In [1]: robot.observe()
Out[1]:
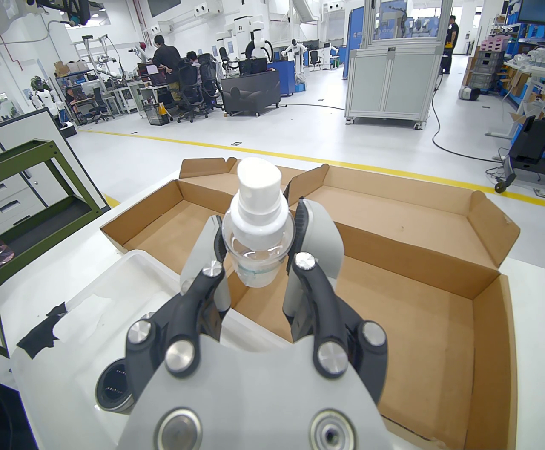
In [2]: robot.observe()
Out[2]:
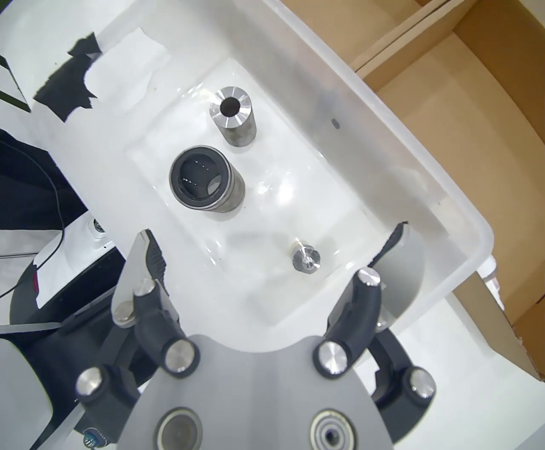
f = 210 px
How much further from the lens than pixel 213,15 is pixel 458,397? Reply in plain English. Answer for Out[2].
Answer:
3.8 centimetres behind.
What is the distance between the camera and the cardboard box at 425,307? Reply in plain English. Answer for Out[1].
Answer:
The depth is 27.5 centimetres.
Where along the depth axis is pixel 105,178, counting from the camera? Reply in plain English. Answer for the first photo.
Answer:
Close to 227.3 centimetres.
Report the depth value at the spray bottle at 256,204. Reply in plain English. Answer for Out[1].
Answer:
Its depth is about 8.3 centimetres.
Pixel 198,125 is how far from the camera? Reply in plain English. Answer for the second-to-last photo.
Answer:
Around 346.7 centimetres.
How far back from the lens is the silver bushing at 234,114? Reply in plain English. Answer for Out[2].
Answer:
The silver bushing at 234,114 sits about 18.7 centimetres away.
